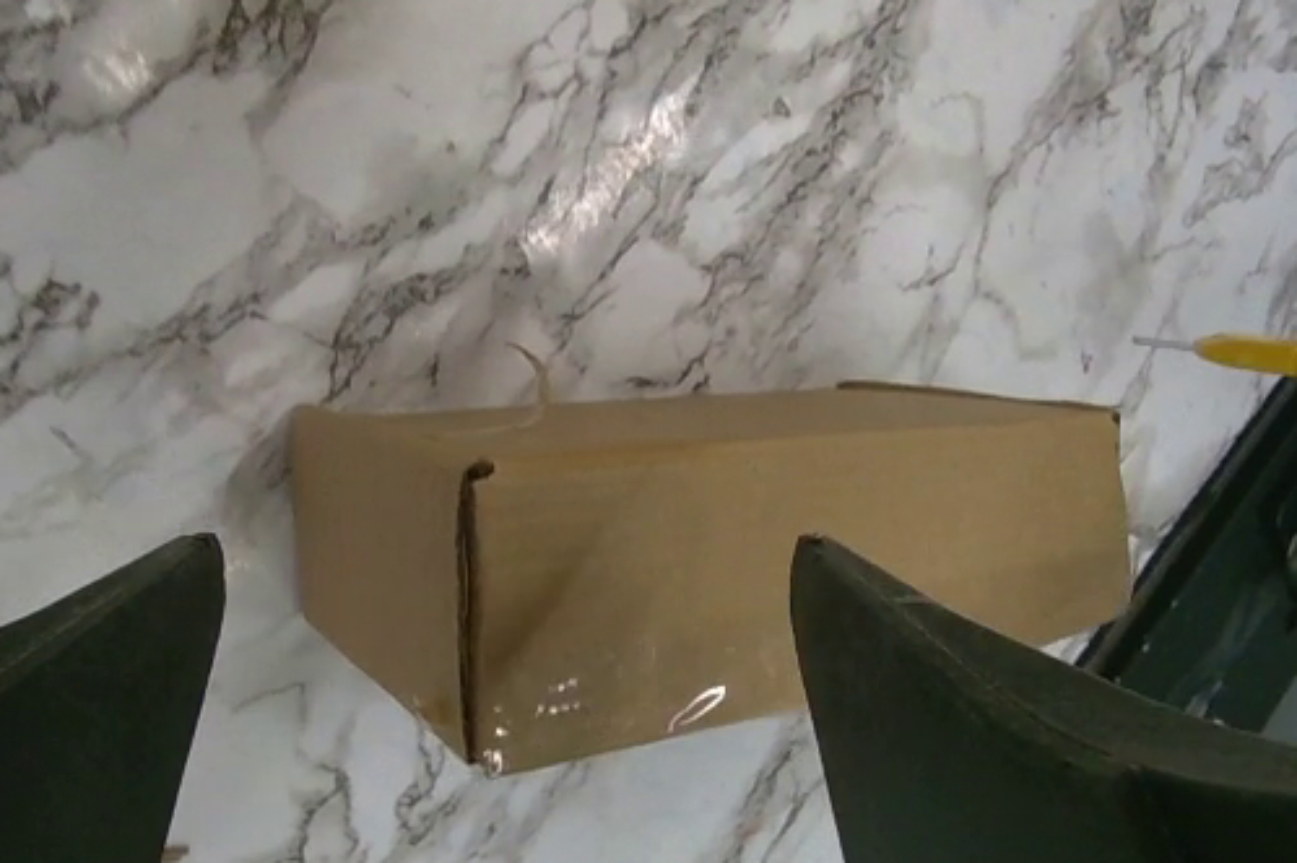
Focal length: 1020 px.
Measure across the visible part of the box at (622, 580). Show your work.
Real size ≈ 19.8 cm
Edges: (303, 594), (1126, 559)
Size in pixels = √((1126 - 303)² + (594 - 559)²) = 824 px
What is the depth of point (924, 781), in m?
0.099
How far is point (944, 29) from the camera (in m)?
0.327
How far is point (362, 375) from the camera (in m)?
0.245
